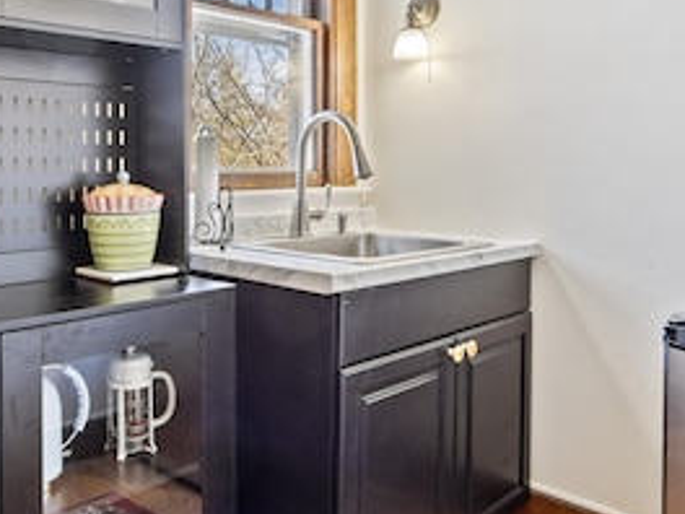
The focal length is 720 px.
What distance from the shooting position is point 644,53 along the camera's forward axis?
2.17m

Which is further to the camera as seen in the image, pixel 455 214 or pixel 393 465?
pixel 455 214

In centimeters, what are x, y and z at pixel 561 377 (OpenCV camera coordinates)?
(67, 37, 239)

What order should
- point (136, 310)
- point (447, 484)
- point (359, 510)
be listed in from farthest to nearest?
point (447, 484), point (359, 510), point (136, 310)

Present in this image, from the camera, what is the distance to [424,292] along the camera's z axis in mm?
1888

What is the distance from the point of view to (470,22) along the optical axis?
2498 millimetres

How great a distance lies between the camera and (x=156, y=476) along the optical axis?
1593mm

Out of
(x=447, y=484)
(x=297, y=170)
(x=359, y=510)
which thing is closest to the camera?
(x=359, y=510)

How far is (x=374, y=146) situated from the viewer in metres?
2.80

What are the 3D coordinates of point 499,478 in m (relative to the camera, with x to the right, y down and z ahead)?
(0.46, 0.66, 2.28)

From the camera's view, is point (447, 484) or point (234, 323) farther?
point (447, 484)

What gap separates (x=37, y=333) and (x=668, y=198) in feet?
5.74

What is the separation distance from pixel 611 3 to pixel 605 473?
55.3 inches

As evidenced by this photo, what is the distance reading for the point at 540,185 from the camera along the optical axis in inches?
94.2

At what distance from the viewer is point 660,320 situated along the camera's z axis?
2.21m

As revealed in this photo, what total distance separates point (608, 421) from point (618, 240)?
549mm

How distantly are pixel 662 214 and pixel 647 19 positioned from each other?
56 cm

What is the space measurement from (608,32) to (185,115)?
1.31m

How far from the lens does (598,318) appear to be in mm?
2307

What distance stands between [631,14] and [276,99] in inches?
46.1

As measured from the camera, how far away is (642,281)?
2.23 meters

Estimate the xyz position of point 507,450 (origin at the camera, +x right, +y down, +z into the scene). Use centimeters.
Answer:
(49, 59, 232)
